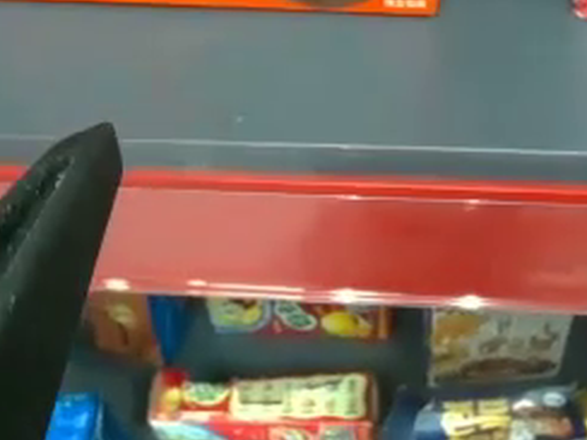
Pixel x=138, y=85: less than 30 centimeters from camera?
Yes.
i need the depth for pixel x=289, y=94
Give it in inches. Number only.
9.5
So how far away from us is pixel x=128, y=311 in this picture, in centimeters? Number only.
61.6
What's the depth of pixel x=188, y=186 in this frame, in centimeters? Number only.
22.3
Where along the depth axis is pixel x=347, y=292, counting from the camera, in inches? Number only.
8.6
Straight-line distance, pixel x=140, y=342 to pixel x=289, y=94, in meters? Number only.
0.430
